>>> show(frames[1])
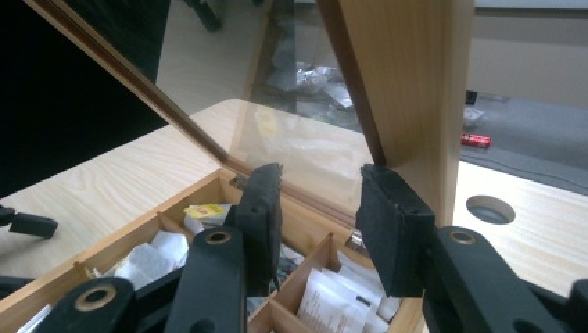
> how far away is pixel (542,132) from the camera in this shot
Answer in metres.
It's 1.632 m away.
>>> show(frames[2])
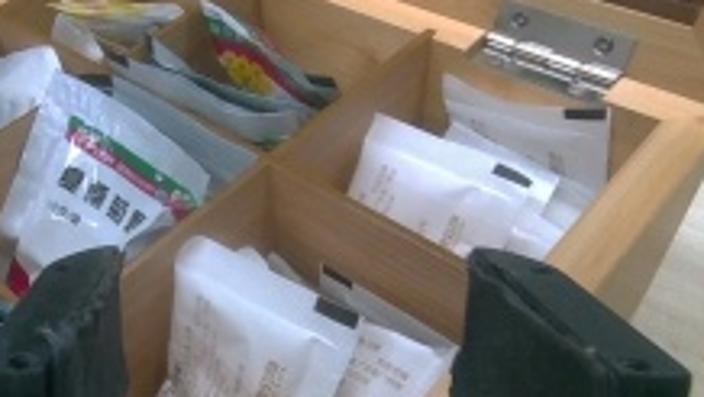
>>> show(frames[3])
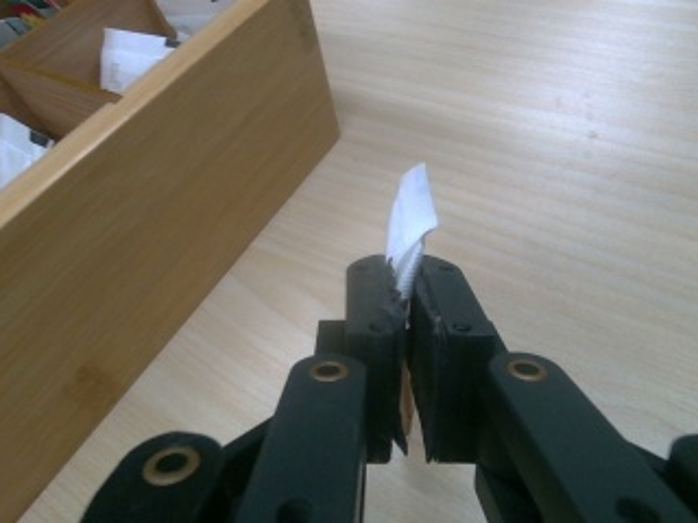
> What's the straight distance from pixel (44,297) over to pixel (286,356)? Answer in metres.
Looks like 0.074 m.
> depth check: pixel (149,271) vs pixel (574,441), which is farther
Pixel (149,271) is further away.
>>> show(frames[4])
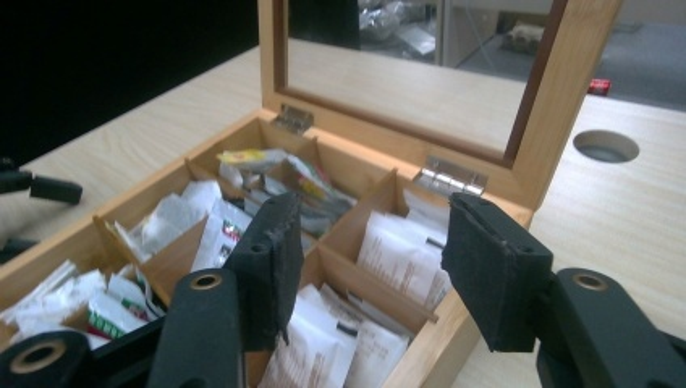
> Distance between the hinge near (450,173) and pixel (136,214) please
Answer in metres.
Looks like 0.211 m.
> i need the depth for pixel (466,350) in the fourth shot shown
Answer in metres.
0.184 m, roughly.
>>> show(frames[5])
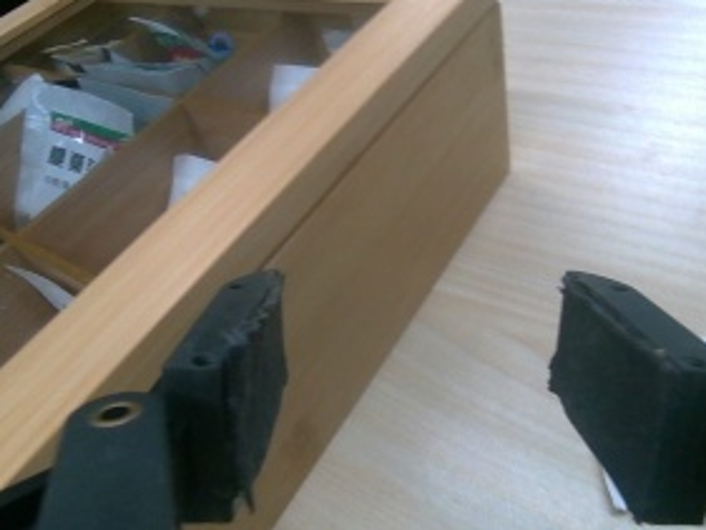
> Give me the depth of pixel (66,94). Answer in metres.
Maybe 0.206 m.
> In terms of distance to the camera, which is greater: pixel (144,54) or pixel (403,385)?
I think pixel (144,54).
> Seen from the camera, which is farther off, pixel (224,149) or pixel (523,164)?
Farther: pixel (523,164)
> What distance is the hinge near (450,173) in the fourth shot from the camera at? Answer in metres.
The camera is 0.204 m from the hinge near (450,173) in the fourth shot.
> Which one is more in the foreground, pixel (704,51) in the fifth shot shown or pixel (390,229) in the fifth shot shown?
Should be pixel (390,229) in the fifth shot shown.
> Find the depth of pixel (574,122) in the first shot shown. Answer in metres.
Around 1.688 m.
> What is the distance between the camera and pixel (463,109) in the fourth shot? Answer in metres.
Its depth is about 0.203 m.
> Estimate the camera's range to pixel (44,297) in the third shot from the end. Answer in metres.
I'd say 0.128 m.
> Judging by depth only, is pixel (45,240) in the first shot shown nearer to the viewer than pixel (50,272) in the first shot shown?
No.
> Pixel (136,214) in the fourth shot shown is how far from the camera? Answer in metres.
Estimated at 0.243 m.
